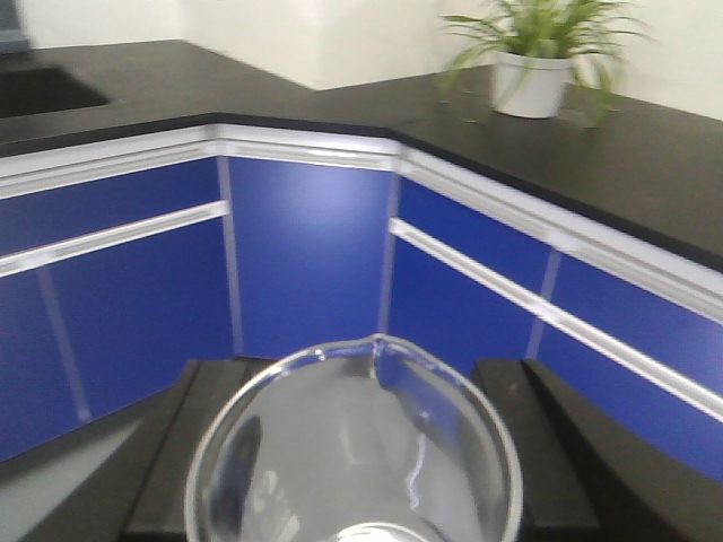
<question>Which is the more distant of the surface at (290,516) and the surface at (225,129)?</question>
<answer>The surface at (225,129) is further.</answer>
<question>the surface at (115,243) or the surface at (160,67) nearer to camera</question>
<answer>The surface at (115,243) is nearer the lens.</answer>
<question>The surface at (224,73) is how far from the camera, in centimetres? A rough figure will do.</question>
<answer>138 cm.</answer>
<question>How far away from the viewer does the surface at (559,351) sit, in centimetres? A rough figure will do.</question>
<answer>I'd estimate 100 cm.</answer>
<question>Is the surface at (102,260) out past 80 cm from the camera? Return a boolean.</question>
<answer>true</answer>
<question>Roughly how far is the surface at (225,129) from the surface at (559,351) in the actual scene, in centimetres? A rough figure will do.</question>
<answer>Close to 77 cm.</answer>
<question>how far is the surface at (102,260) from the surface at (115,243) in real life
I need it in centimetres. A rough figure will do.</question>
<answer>About 4 cm.</answer>
